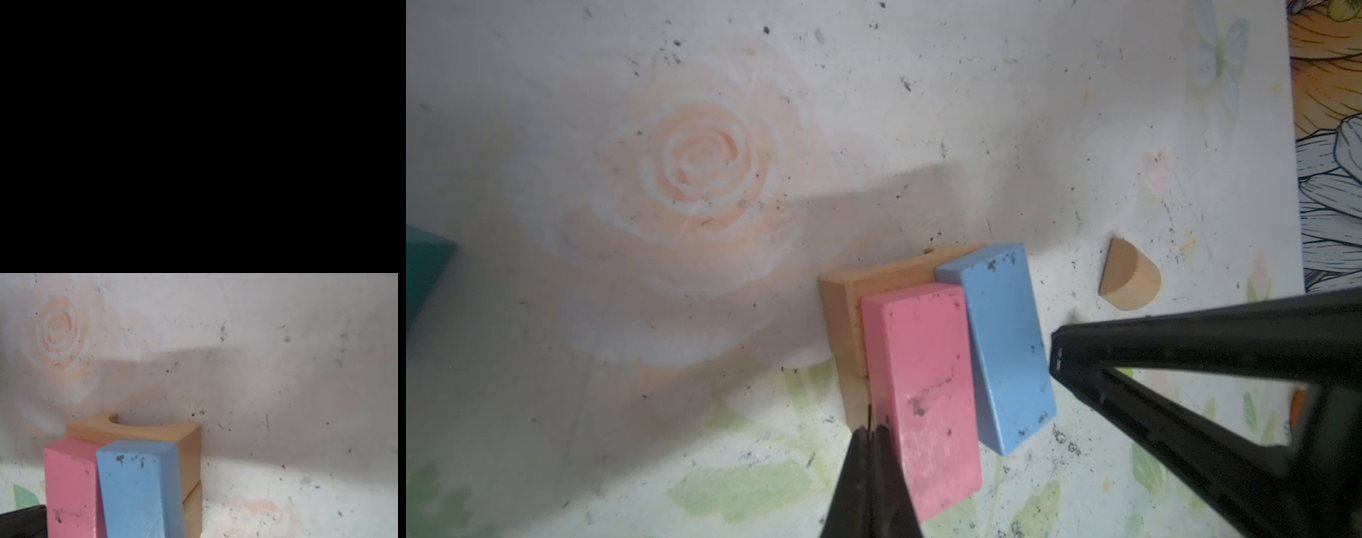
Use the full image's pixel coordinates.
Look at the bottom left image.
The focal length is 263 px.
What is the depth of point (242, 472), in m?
0.126
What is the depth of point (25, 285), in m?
0.157
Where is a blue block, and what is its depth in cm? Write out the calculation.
Location: (140, 513)
Opposite edges: (106, 526), (183, 519)
Size in the image = √((183 - 106)² + (526 - 519)²) = 77 px
Physical size ≈ 3.1 cm
Depth = focal length × physical size / size in the image = 263 × 3.1 / 77 = 10.6 cm
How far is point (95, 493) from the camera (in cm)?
10.5
